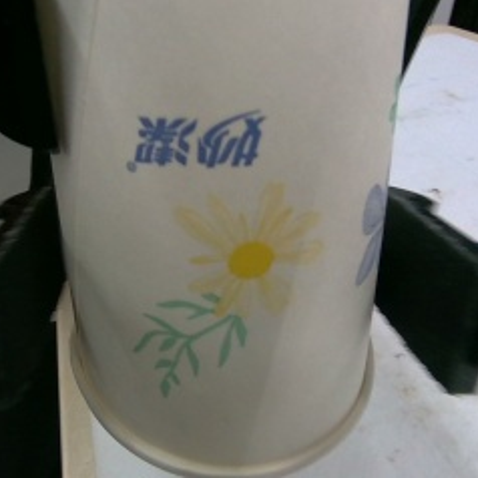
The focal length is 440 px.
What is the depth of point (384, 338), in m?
0.223
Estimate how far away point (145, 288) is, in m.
0.080
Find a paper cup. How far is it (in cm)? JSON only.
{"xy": [225, 91], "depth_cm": 6.4}
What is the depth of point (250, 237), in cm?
7.3
